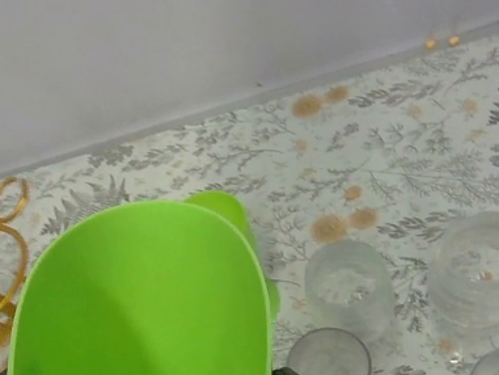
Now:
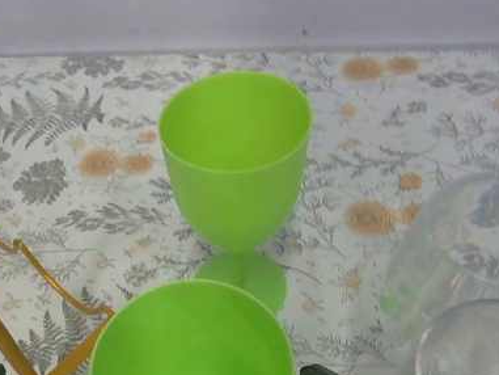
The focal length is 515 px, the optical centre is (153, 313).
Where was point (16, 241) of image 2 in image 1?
hidden
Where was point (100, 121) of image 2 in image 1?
[127, 200]
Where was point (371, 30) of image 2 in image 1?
[308, 69]
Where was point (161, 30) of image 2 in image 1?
[153, 113]
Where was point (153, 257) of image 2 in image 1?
hidden
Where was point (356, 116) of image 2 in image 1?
[308, 148]
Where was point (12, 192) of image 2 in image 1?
hidden
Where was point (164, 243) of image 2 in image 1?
hidden
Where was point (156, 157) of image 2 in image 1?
hidden
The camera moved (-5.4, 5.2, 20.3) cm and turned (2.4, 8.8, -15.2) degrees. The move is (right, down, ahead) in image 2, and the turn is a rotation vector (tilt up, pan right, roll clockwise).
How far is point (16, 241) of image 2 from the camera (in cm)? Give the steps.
Match in image 1: hidden, so can't triangulate
Depth ≈ 41.5 cm
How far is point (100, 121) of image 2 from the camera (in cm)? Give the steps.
Match in image 1: (127, 200)
Lens distortion: small
With the camera's turn undone = (127, 200) rotated by (-2.4, -8.8, 15.2) degrees = (76, 207)
Shift in y = 207 - 121 = 86 px
Pixels from centre = 207 - 313 = -106 px
Depth = (focal length · move down - pixels from centre · move ahead) / shift = (515 · 5.2 - (-106) · 20.3) / 86 = (2678 - (-2151.8)) / 86 = 4829.8 / 86 = 56.2 cm
